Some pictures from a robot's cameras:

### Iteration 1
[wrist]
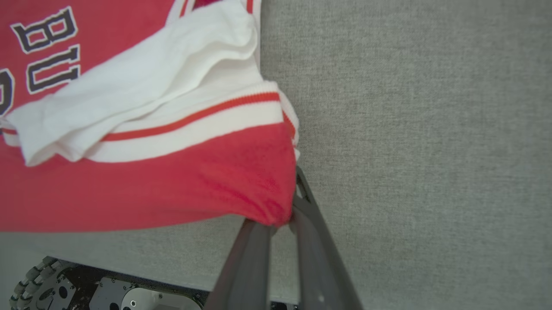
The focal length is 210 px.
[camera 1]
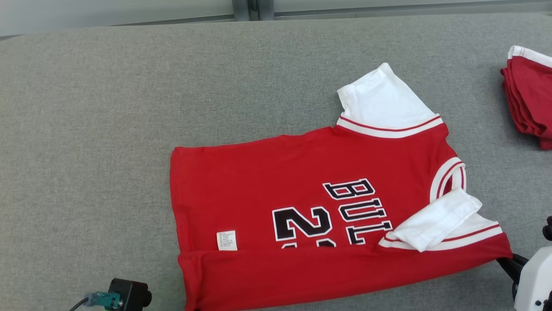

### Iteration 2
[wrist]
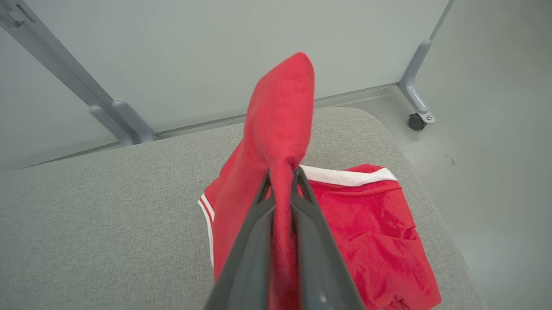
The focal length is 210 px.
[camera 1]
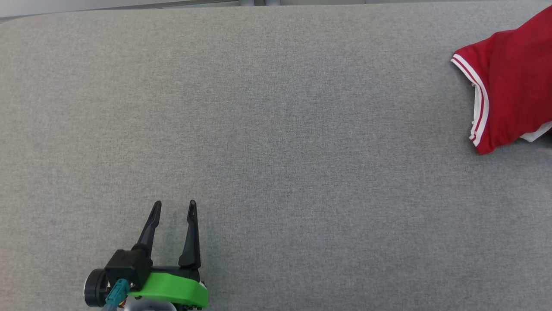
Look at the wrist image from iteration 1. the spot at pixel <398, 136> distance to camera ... 11.3 cm
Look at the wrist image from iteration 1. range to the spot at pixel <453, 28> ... 10.8 cm
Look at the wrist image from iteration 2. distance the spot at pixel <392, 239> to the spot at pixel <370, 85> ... 67.8 cm
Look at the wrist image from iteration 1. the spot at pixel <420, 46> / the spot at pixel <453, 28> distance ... 1.9 cm
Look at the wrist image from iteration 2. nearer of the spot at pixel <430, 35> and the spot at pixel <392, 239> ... The spot at pixel <392, 239>
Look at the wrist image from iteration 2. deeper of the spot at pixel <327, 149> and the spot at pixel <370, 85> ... The spot at pixel <370, 85>
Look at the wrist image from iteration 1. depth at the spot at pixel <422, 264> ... 11.4 cm
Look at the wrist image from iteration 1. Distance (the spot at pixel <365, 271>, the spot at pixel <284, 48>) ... 13.4 cm
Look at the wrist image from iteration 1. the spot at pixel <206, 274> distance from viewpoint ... 13.8 cm
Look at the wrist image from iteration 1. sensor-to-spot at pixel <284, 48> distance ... 12.1 cm
